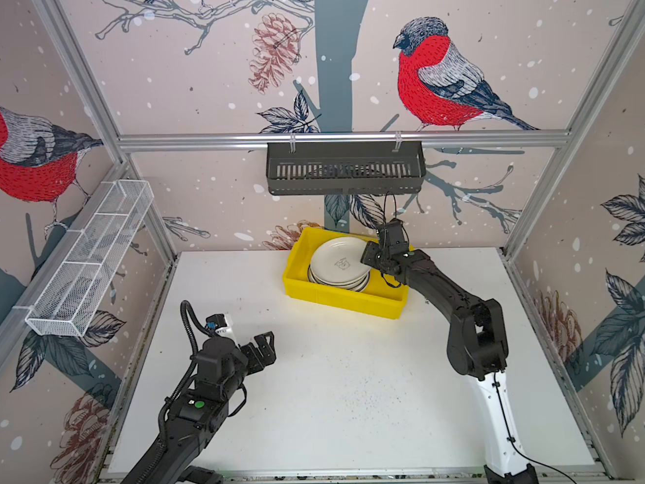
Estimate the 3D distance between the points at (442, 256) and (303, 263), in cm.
49.1
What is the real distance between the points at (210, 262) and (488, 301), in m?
0.92
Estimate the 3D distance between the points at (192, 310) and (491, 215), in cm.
100.2
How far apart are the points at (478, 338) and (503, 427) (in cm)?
16.8
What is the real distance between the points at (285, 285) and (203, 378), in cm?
49.2
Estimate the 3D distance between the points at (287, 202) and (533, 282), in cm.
84.0
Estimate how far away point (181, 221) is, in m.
1.20
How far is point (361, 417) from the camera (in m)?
0.88
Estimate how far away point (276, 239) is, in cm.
126.5
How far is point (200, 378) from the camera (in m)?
0.62
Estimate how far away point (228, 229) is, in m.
1.23
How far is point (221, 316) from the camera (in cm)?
74.5
